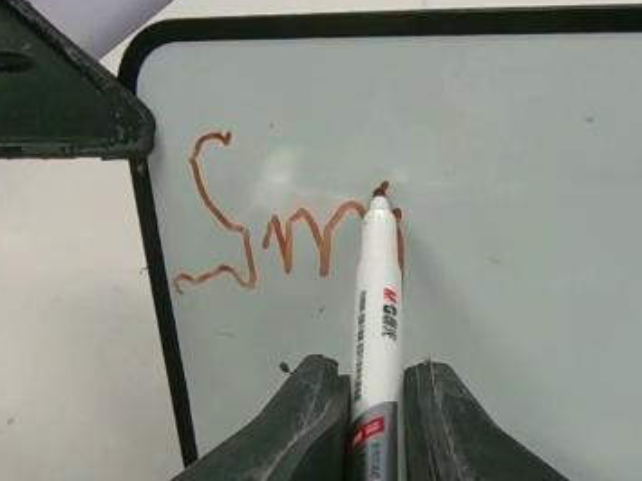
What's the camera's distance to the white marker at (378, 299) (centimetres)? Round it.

The depth is 15 centimetres.

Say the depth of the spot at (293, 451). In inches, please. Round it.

I'd say 4 inches.

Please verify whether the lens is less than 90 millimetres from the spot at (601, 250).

No

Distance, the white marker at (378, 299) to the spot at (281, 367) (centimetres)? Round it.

Close to 8 centimetres.

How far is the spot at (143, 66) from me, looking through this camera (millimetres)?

I'd say 215 millimetres.

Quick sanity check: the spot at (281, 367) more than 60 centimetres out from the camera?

No

